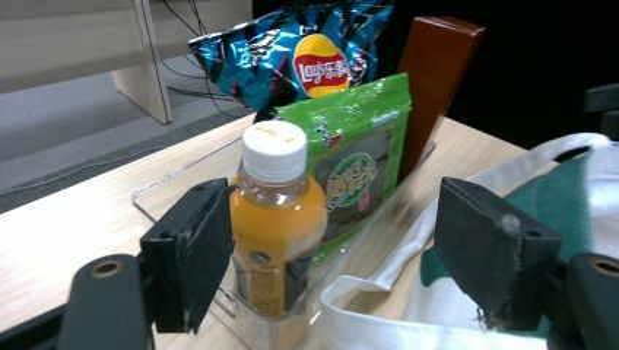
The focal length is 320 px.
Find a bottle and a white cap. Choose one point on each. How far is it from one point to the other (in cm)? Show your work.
Bottle: pixel (278, 209), depth ≈ 15.5 cm
White cap: pixel (273, 137), depth ≈ 14.6 cm
Difference across the image ≈ 3.4 cm
Depth difference = 15.5 - 14.6 = 0.9 cm
Straight-line distance = √(difference across the image² + depth difference²) = √(3.4² + 0.9²) = 3.5 cm
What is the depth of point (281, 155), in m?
0.140
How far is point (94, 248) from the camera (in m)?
0.289
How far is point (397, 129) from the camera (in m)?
0.260
